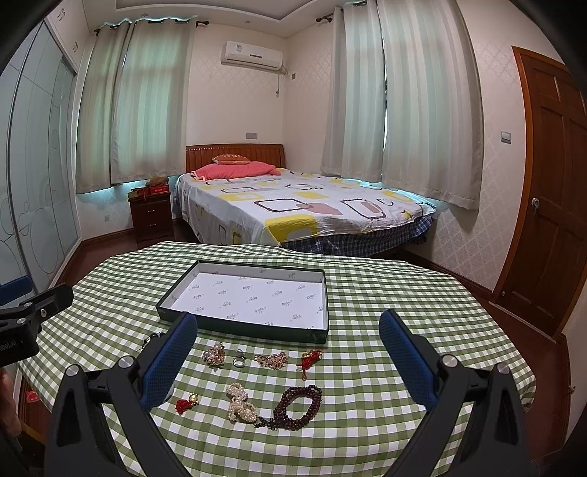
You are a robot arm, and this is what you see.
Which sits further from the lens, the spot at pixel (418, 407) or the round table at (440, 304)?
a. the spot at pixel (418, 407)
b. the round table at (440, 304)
b
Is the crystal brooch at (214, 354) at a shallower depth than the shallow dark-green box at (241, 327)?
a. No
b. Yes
b
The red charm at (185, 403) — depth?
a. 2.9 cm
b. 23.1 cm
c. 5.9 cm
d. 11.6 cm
b
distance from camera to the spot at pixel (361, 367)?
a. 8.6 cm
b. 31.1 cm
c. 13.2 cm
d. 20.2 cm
b
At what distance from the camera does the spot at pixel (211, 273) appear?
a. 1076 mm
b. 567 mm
b
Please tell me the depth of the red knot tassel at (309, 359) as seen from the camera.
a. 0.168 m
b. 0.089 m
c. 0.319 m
c
